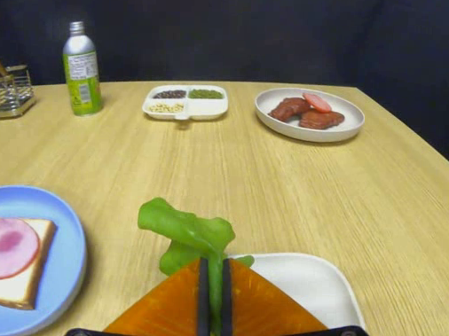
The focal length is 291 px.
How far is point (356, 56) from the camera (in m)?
0.71
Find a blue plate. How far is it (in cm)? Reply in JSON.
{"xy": [65, 256], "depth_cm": 21.8}
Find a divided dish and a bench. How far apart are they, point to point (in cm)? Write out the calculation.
Divided dish: at (184, 103), depth: about 55.6 cm
Bench: at (395, 203), depth: about 30.4 cm
Difference in the image plane: about 33.2 cm
Depth difference = 55.6 - 30.4 = 25.2 cm
Distance = sqrt(difference in the image plane^2 + depth difference^2) = sqrt(33.2^2 + 25.2^2) = 41.7 cm
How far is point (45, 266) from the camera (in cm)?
20.4
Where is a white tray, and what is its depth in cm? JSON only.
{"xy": [320, 282], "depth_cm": 20.5}
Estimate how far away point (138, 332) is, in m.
0.07
